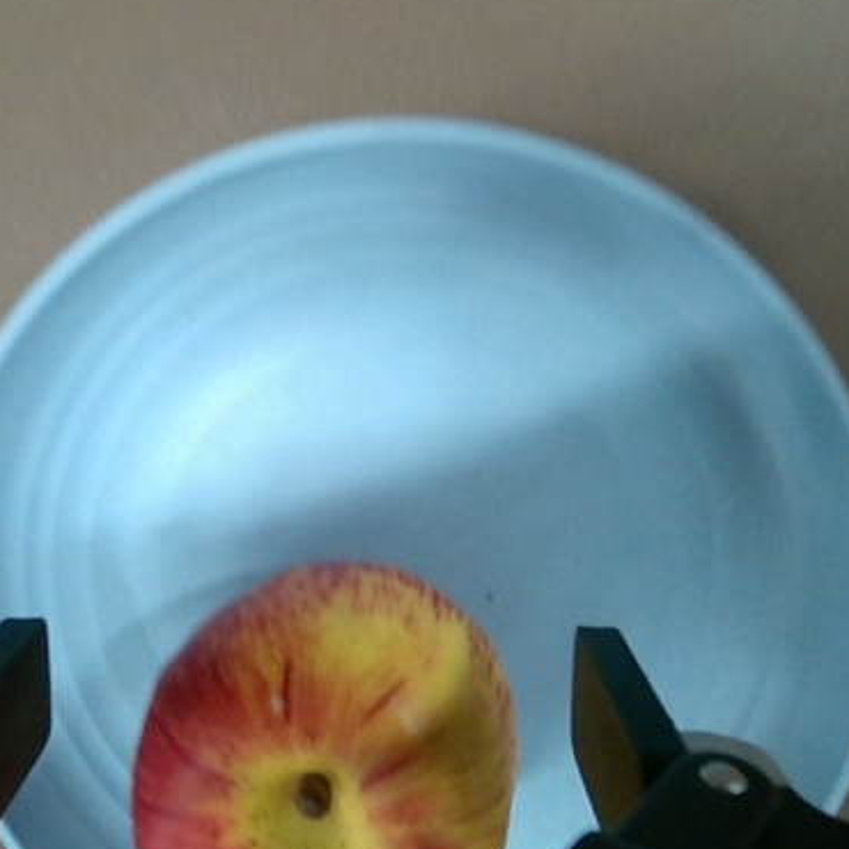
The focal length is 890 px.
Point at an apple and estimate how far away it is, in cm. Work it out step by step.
Position in the image: (329, 740)
Opposite edges: (145, 722), (512, 722)
Size in pixels = 512 - 145 = 367 px
Real size: about 6.5 cm
Distance = focal length * real size / size in pixels = 890 * 6.5 / 367 = 15.8 cm
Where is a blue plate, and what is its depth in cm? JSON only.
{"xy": [441, 349], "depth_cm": 20.0}
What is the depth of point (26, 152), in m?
0.204
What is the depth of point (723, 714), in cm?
19.9
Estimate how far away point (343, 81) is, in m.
0.200
